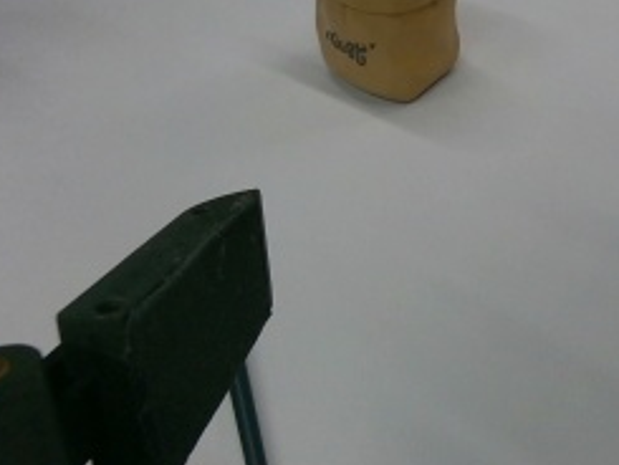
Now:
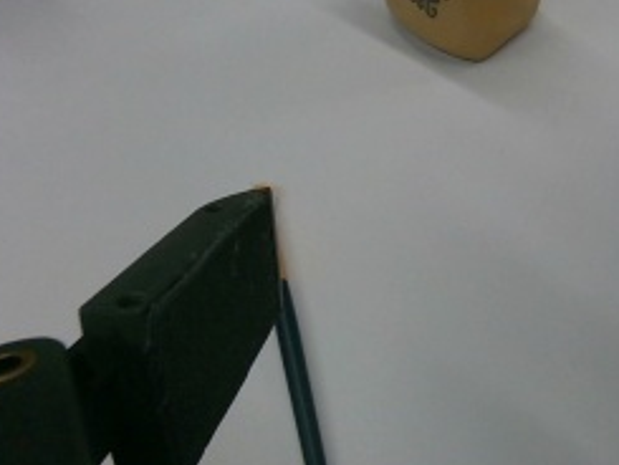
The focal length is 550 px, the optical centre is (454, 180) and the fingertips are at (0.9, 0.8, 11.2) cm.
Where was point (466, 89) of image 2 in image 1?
[398, 127]
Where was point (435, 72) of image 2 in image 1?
[369, 113]
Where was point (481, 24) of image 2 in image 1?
[405, 68]
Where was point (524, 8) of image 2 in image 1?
[443, 53]
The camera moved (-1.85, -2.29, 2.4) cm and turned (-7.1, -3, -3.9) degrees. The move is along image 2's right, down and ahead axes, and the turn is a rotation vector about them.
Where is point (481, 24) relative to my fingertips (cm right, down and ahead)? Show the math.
In image 1: (405, 68)
Lens distortion: small
Corrected for the turn = (405, 68) rotated by (7.1, 3, 3.9) degrees = (443, -7)
Parallax in x = 443 - 481 = -38 px
Pixels from centre = 443 - 454 = -11 px
Depth = (focal length * move right - pixels from centre * move ahead) / parallax = (550 * (-1.85) - (-11) * 2.4) / (-38) = (-1017.5 - (-26.4)) / (-38) = -991.1 / (-38) = 26.1 cm
Right of the camera = (x - centre x) * depth / focal length = (481 - 454) * 26.1 / 550 = 1.3 cm
Down from the camera = (y - centre y) * depth / focal length = (24 - 180) * 26.1 / 550 = -7.4 cm
Offset = (right, down, depth) - fingertips = (1.3, -7.4, 26.1) - (0.9, 0.8, 11.2) = (0.4, -8.2, 14.9) cm
Between the fingers? no
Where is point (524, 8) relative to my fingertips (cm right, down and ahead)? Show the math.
In image 1: (443, 53)
Lens distortion: small
Corrected for the turn = (443, 53) rotated by (7.1, 3, 3.9) degrees = (483, -21)
Parallax in x = 483 - 524 = -41 px
Pixels from centre = 483 - 454 = 29 px
Depth = (focal length * move right - pixels from centre * move ahead) / parallax = (550 * (-1.85) - 29 * 2.4) / (-41) = (-1017.5 - 69.6) / (-41) = -1087.1 / (-41) = 26.5 cm
Right of the camera = (x - centre x) * depth / focal length = (524 - 454) * 26.5 / 550 = 3.4 cm
Down from the camera = (y - centre y) * depth / focal length = (8 - 180) * 26.5 / 550 = -8.3 cm
Offset = (right, down, depth) - fingertips = (3.4, -8.3, 26.5) - (0.9, 0.8, 11.2) = (2.5, -9.1, 15.3) cm
Between the fingers? no
